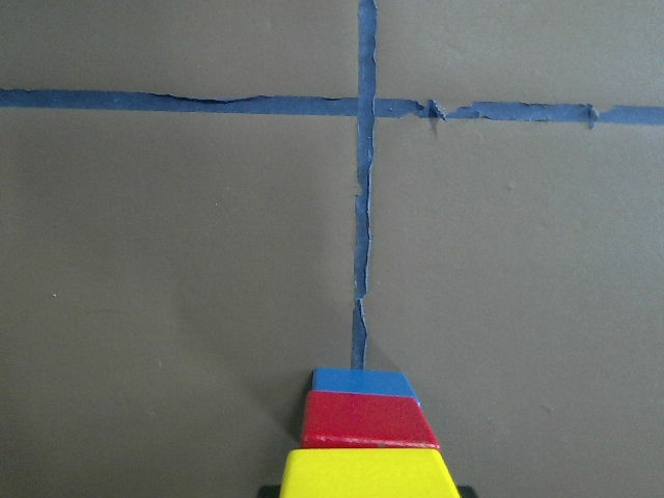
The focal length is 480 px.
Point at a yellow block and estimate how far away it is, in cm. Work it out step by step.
Location: (386, 472)
Endpoints: (284, 473), (448, 473)
Size in pixels = 448 - 284 = 164 px
True size ≈ 5.3 cm
Depth = focal length · true size / size in pixels = 480 · 5.3 / 164 = 15.5 cm
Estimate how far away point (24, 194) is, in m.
0.261
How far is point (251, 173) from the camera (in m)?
0.264
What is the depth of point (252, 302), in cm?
26.6
